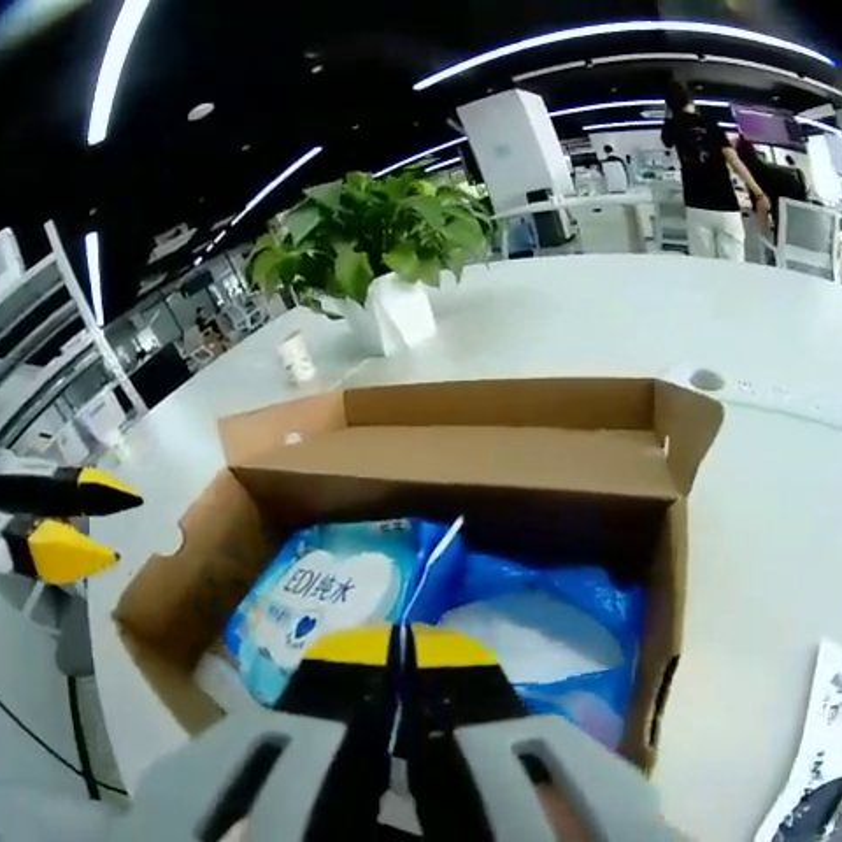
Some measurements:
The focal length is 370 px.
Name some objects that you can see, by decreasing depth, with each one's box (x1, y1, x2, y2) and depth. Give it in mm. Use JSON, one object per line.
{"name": "white chair", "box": [240, 291, 270, 330], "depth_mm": 4934}
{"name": "white chair", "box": [216, 296, 267, 344], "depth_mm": 4906}
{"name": "white chair", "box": [181, 325, 218, 370], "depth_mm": 4572}
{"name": "white chair", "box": [602, 160, 630, 193], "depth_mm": 3242}
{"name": "white chair", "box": [651, 182, 688, 253], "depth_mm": 1746}
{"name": "white paper cup", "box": [277, 332, 318, 384], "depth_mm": 621}
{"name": "green potted plant", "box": [247, 170, 491, 354], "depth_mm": 447}
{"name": "brown cardboard box", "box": [116, 379, 721, 770], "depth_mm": 171}
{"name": "blue wet wipes pack", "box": [225, 517, 447, 705], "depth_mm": 169}
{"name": "blue wet wipes pack", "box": [410, 553, 646, 747], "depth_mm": 122}

